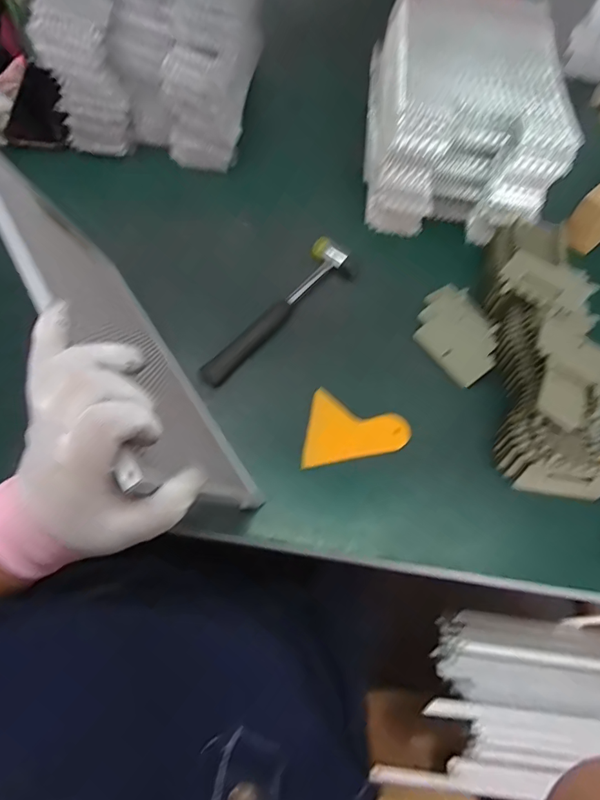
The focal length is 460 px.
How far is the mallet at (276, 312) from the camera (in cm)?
52.2
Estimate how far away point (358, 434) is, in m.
0.458
